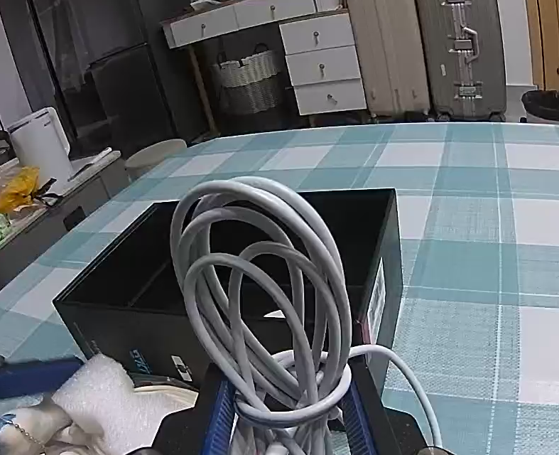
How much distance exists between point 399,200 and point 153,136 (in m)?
2.290

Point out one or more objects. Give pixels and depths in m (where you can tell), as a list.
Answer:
- coiled grey cable [267,276]
- black box [381,241]: 0.203 m

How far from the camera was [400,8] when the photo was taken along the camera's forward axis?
165.2 cm

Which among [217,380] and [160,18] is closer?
[217,380]

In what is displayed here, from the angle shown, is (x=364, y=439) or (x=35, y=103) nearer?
(x=364, y=439)

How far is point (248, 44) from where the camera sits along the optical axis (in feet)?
7.749

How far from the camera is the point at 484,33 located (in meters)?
1.551

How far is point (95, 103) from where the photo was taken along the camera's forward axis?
2.561 meters

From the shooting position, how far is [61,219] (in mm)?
1023

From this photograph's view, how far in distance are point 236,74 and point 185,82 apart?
1.355ft

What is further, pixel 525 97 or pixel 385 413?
pixel 525 97

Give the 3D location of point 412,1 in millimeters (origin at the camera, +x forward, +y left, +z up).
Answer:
(1618, -552, 974)

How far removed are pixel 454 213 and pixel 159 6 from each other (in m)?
2.365

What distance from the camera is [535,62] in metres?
1.914

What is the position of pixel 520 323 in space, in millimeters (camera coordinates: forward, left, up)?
(228, -144, -55)

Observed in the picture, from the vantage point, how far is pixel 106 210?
551 mm

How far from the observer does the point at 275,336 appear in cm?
18.3

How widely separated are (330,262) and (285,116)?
2217 mm
